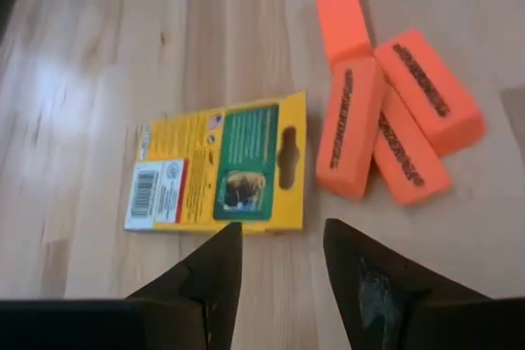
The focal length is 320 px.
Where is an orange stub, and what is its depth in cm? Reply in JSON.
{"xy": [444, 110], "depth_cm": 12.8}
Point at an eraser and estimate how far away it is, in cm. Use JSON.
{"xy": [412, 169], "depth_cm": 12.8}
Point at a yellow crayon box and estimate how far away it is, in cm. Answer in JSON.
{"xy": [211, 180], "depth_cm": 17.3}
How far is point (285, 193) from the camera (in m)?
0.149
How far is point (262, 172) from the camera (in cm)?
15.9
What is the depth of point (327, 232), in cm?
10.1
